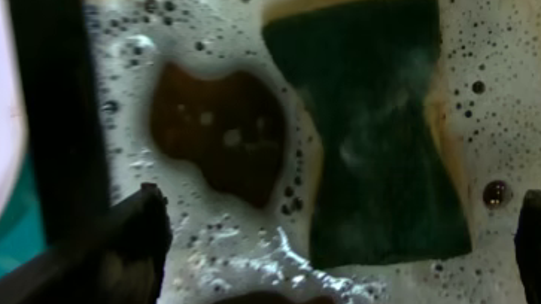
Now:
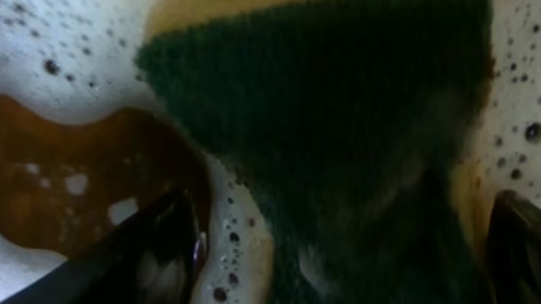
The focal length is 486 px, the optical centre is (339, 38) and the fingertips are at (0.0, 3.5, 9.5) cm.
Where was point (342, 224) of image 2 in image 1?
[363, 123]
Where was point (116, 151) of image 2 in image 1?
[230, 98]
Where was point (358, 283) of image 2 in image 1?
[372, 159]
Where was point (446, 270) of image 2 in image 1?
[422, 155]
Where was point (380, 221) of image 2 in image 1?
[384, 123]
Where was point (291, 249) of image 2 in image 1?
[335, 141]
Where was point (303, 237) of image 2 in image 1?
[342, 132]
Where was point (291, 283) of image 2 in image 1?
[334, 164]
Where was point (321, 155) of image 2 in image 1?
[351, 84]
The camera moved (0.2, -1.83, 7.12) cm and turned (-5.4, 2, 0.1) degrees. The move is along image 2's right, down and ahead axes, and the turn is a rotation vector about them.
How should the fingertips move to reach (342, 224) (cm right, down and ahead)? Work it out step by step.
Same point in image 1: (363, 123)
Lens distortion: small
With the camera's turn undone = (363, 123) rotated by (5.4, -2, -0.1) degrees = (346, 76)
Parallax in y = 76 - 224 = -148 px
Pixels from centre = 76 - 38 = 38 px
Depth = (focal length × move down - pixels from centre × move ahead) / parallax = (486 × (-1.83) - 38 × 7.12) / (-148) = (-889.38 - 270.56) / (-148) = -1159.94 / (-148) = 7.8 cm
Right of the camera = (x - centre x) × depth / focal length = (342 - 339) × 7.8 / 486 = 0.0 cm
Down from the camera = (y - centre y) × depth / focal length = (224 - 38) × 7.8 / 486 = 3.0 cm
From the fingertips = (right, down, depth) - fingertips = (0.0, 3.0, 7.8) - (0.0, 3.5, 9.5) = (0.0, -0.5, -1.7) cm
Is that point where the fingertips would close? maybe
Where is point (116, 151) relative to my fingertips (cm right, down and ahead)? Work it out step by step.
Same point in image 1: (230, 98)
Lens distortion: small
With the camera's turn undone = (230, 98) rotated by (5.4, -2, -0.1) degrees = (213, 52)
Parallax in y = 52 - 151 = -99 px
Pixels from centre = 52 - 38 = 14 px
Depth = (focal length × move down - pixels from centre × move ahead) / parallax = (486 × (-1.83) - 14 × 7.12) / (-99) = (-889.38 - 99.68) / (-99) = -989.06 / (-99) = 10.0 cm
Right of the camera = (x - centre x) × depth / focal length = (116 - 339) × 10.0 / 486 = -4.6 cm
Down from the camera = (y - centre y) × depth / focal length = (151 - 38) × 10.0 / 486 = 2.3 cm
From the fingertips = (right, down, depth) - fingertips = (-4.6, 2.3, 10.0) - (0.0, 3.5, 9.5) = (-4.6, -1.2, 0.5) cm
Is that point where the fingertips would close? maybe
